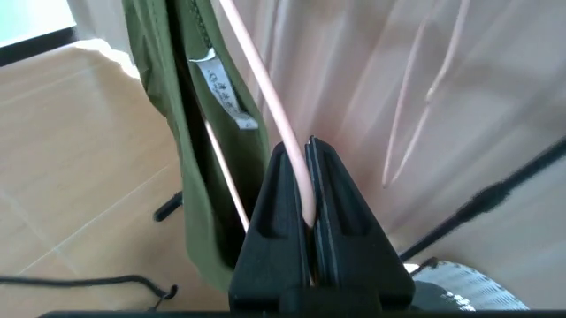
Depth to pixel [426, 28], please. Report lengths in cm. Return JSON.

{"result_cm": 58.2}

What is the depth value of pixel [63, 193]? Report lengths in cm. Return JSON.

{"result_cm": 106.9}

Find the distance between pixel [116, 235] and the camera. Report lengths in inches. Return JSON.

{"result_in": 40.2}

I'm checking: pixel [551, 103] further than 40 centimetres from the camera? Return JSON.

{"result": true}

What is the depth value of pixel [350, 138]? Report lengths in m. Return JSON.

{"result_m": 0.902}

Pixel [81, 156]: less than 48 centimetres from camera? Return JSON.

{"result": false}

